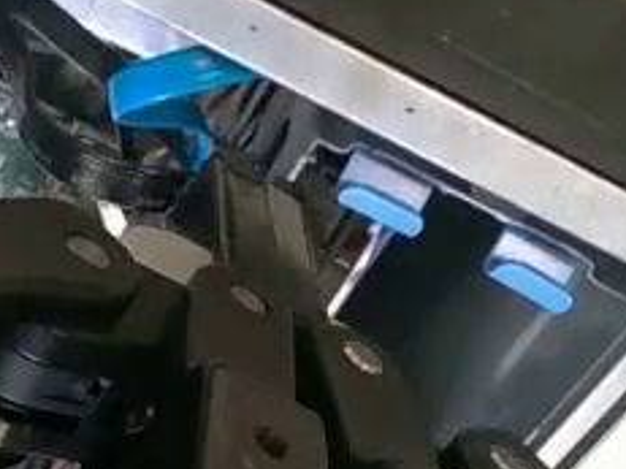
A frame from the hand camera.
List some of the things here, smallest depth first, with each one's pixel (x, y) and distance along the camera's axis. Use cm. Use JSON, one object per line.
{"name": "blue plastic latch", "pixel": [161, 90], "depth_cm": 18.3}
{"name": "blue plastic latch", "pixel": [375, 188], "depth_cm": 18.8}
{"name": "blue plastic latch", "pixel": [537, 272], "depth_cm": 19.1}

